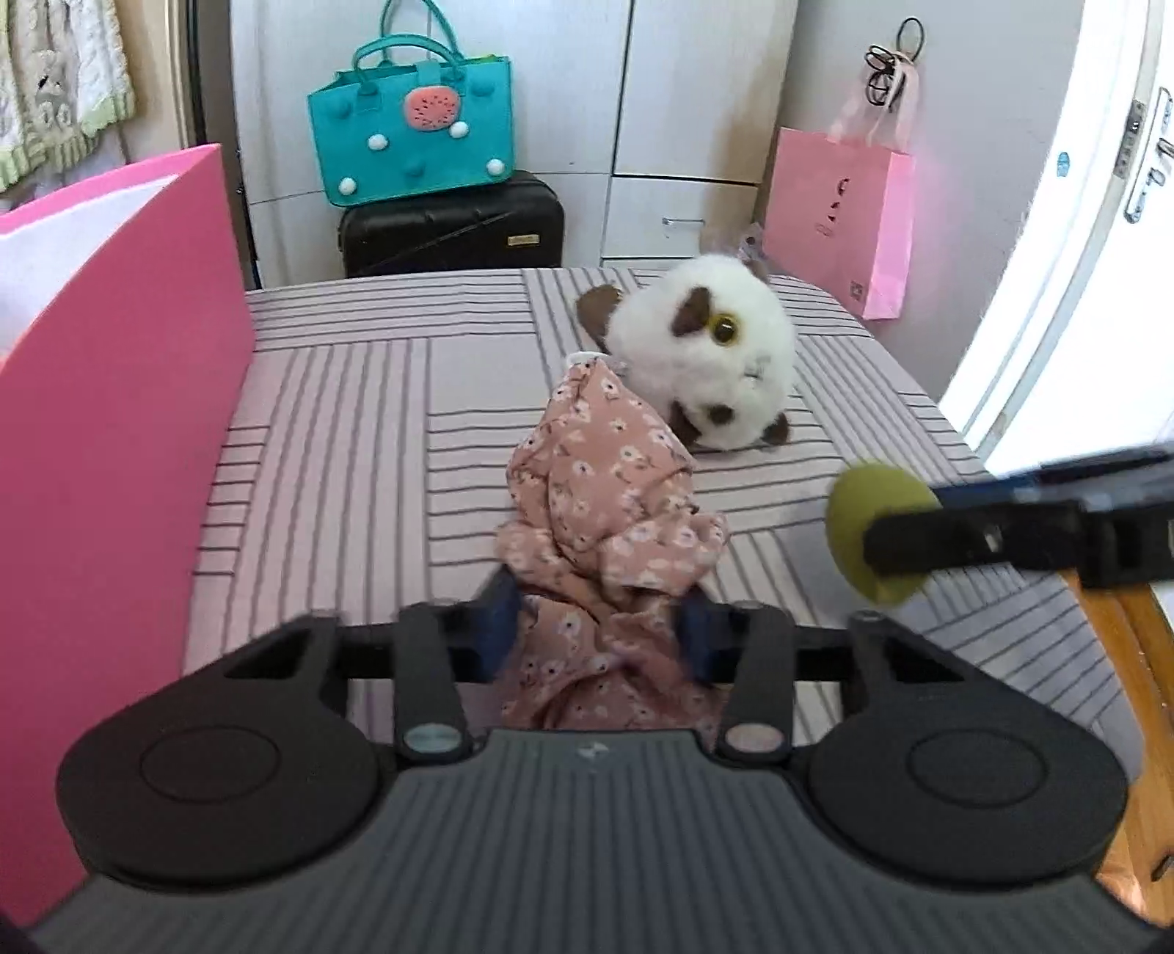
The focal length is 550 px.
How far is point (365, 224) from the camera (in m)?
0.711
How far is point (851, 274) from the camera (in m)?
0.732
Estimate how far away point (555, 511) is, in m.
0.142
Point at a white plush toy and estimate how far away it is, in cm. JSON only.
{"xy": [703, 339], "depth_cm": 17.8}
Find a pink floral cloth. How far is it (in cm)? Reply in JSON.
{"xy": [609, 538], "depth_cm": 13.6}
